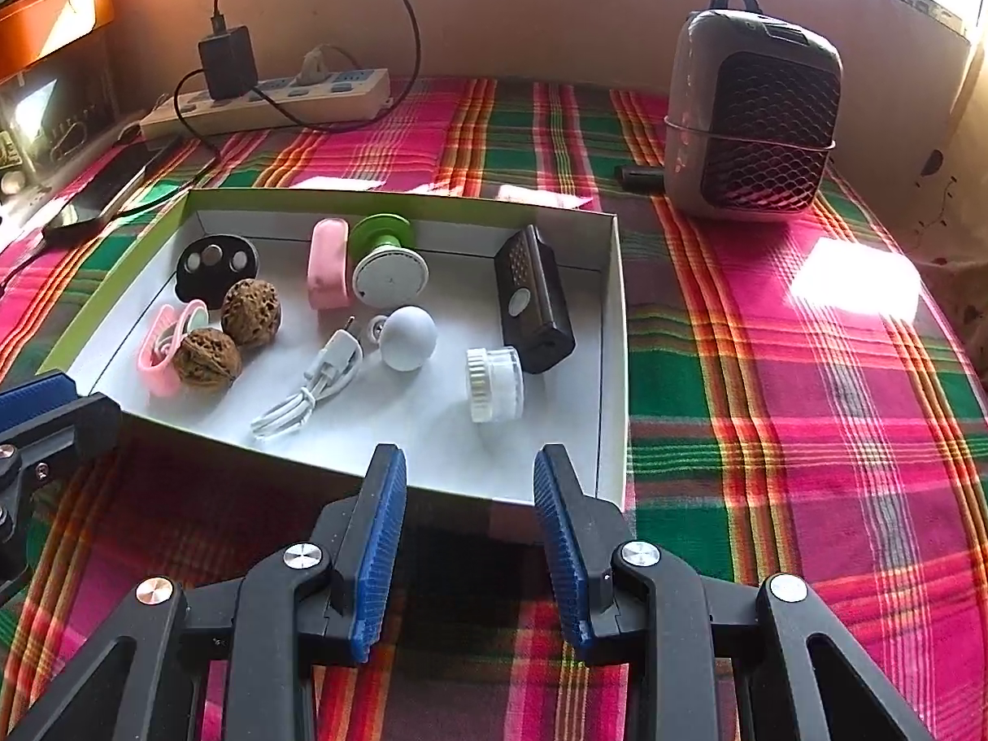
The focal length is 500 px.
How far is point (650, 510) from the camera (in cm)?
16.3
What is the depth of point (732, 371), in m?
0.20
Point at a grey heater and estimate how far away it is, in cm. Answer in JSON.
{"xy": [752, 130], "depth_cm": 23.1}
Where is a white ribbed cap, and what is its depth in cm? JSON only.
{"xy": [494, 381], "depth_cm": 17.2}
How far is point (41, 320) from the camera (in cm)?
23.9
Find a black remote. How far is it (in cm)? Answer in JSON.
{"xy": [533, 300], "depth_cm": 19.7}
